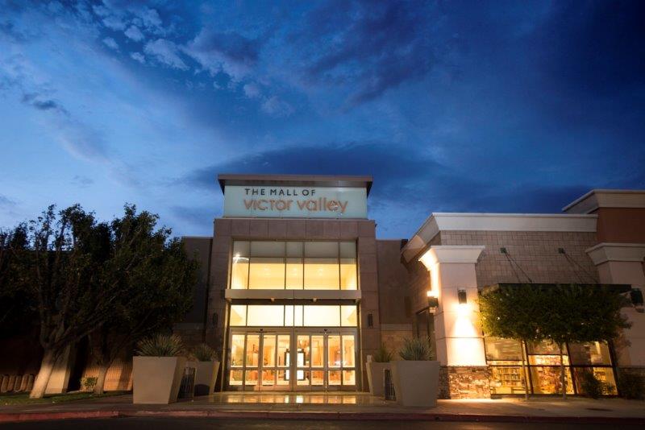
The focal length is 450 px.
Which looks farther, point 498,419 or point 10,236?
point 10,236

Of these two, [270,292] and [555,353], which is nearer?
[555,353]

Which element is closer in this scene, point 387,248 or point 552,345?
point 552,345

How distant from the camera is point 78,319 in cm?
1510

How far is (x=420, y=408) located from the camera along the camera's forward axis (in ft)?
41.4

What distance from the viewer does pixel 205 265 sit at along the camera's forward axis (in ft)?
73.4

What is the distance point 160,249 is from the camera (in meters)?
17.5

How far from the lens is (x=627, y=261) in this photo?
57.5 feet

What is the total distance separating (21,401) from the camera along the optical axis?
1377 centimetres

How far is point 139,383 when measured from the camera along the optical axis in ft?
44.0

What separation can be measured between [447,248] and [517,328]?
374cm

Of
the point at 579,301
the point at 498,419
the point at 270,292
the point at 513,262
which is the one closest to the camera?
the point at 498,419

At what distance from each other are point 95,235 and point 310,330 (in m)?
10.1

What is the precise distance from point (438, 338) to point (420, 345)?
3.51m

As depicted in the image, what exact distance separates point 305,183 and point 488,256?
973cm

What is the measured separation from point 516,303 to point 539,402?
10.7 ft

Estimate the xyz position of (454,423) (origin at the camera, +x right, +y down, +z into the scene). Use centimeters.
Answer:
(311, 491, 1064)

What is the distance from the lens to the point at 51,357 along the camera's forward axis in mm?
15352

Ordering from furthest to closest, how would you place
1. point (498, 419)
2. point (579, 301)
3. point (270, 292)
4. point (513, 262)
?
point (270, 292) → point (513, 262) → point (579, 301) → point (498, 419)

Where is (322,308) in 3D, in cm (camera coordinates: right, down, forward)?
(-2, 454, 2183)

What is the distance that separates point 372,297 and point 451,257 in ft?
17.8

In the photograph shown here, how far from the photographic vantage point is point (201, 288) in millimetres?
21875

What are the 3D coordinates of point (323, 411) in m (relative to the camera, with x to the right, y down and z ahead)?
(0.03, 5.10, 11.73)
